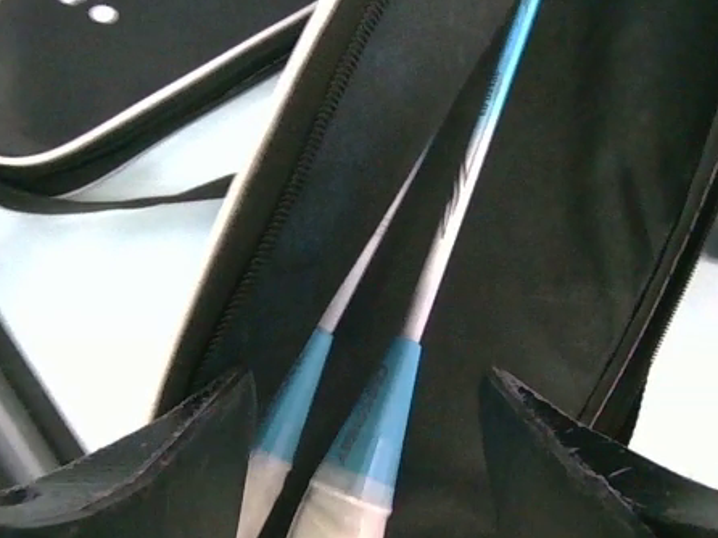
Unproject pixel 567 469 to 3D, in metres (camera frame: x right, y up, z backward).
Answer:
(0.029, -0.028, -0.084)

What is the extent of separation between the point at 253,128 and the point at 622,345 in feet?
0.65

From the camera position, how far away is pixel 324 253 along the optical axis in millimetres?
153

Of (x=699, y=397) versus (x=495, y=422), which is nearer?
(x=495, y=422)

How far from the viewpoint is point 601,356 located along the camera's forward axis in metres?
0.24

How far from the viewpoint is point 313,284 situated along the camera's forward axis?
15.2cm

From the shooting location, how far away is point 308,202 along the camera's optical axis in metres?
0.15

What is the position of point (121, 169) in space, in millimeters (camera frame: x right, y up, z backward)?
(-113, 47, -305)

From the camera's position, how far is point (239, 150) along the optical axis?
12.28 inches

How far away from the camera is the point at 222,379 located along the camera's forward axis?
134mm

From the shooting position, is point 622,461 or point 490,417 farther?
point 490,417

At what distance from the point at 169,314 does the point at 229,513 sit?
0.17m

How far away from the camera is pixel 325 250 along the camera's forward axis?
0.15m

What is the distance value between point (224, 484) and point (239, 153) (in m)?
0.22

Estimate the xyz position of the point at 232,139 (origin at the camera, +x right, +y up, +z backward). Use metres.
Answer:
(-0.062, 0.063, -0.314)

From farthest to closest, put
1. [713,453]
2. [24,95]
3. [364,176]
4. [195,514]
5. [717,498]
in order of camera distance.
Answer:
[24,95]
[713,453]
[364,176]
[195,514]
[717,498]

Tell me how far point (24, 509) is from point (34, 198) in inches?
9.91

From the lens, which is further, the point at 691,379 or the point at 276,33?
the point at 276,33

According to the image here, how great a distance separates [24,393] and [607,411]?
0.797 feet

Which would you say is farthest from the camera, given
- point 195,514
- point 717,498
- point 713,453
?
point 713,453

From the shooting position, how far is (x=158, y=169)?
12.11 inches

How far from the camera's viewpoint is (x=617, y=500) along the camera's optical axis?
7.1 cm

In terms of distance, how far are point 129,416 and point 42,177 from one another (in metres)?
0.11
